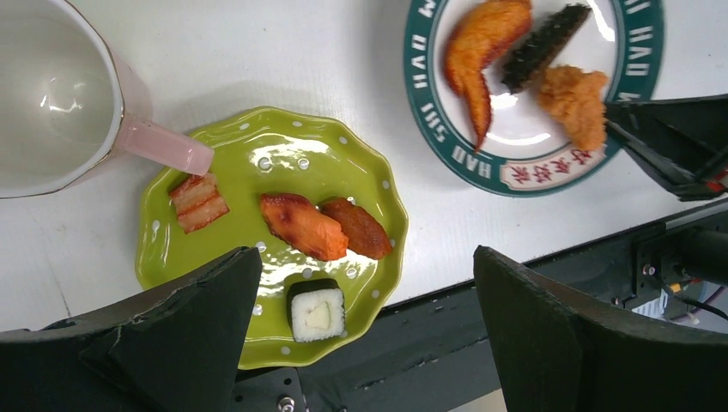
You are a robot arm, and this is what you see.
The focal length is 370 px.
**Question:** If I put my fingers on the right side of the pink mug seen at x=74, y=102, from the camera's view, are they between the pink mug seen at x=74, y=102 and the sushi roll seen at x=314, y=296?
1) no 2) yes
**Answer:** 2

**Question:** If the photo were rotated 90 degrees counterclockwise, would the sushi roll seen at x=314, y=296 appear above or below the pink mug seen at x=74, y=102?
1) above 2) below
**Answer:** 1

